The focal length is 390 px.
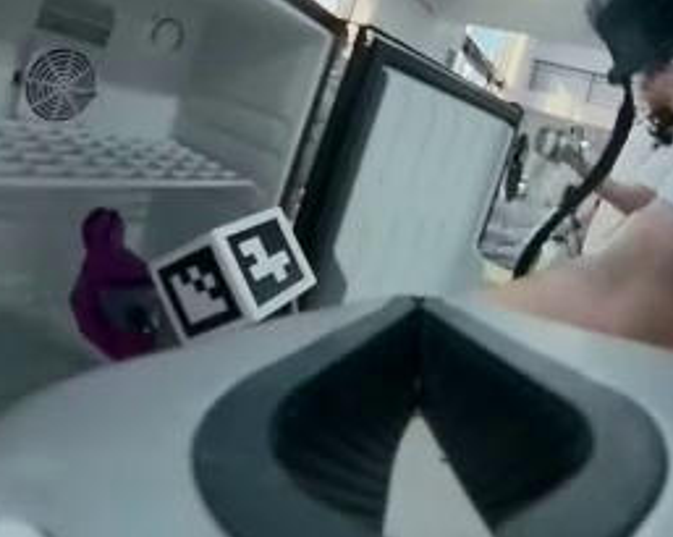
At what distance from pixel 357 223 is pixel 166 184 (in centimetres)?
22.7

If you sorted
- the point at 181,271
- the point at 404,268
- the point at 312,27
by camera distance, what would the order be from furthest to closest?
the point at 404,268
the point at 312,27
the point at 181,271

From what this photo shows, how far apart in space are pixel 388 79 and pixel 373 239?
0.210 metres

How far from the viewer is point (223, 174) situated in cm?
42.4

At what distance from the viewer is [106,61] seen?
379mm

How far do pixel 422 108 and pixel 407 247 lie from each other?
0.677ft

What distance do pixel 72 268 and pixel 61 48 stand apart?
27.2 centimetres

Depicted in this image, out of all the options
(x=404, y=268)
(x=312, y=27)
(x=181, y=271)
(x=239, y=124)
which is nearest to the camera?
(x=181, y=271)

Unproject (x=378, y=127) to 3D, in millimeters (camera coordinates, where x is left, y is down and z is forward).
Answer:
(-45, -158, 427)

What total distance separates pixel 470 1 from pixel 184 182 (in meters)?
4.007

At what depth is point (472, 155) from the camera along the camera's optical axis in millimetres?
568

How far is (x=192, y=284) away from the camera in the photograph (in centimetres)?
26.9

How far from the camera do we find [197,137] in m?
0.469

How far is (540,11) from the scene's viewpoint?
2.782m

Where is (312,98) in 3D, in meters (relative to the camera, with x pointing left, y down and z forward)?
(0.029, -0.173, 0.386)

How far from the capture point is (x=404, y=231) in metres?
0.557

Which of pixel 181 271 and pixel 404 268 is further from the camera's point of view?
pixel 404 268

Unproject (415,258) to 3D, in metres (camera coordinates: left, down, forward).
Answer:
(-0.116, -0.012, 0.598)

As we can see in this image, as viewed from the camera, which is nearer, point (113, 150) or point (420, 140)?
point (113, 150)

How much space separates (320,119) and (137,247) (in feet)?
1.125

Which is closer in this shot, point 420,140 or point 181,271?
point 181,271

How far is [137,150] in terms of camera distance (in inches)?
15.82

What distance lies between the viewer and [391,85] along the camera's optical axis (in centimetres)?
40.7
